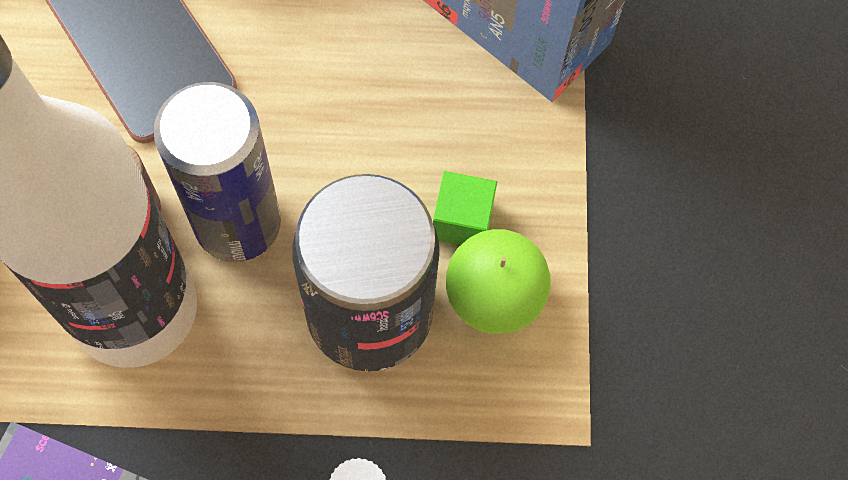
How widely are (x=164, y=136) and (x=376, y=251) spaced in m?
0.122

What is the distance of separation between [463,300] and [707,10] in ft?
0.919

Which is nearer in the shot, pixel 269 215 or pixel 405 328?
pixel 405 328

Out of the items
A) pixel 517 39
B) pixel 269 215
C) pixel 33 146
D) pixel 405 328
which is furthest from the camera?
pixel 517 39

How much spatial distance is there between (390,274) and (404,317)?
3.5 centimetres

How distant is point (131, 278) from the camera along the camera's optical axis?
1.844ft

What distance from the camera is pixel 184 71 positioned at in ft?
2.414

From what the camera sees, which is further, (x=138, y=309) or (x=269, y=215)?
(x=269, y=215)

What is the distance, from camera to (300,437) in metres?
0.664

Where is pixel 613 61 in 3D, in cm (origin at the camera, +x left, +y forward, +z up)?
(-12.4, 75.8, 11.7)

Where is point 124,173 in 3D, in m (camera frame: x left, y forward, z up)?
(0.132, 0.511, 0.029)

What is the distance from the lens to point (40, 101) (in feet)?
1.501

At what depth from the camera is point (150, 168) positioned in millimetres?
720

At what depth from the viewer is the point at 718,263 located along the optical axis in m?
0.709

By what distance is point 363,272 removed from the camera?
566 mm

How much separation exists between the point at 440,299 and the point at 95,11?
294mm

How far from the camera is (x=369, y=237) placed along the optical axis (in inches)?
22.55
